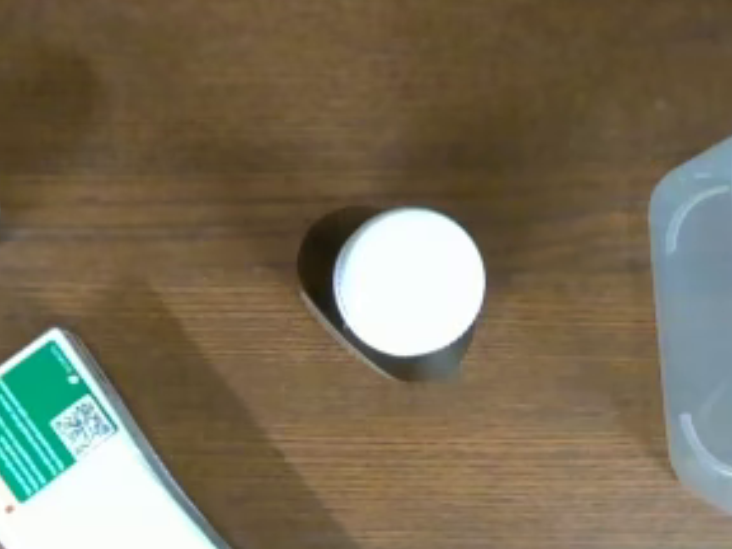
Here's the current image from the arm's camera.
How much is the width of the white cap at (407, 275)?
3.0 cm.

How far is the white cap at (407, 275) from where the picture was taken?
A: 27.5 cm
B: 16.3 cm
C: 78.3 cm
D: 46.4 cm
B

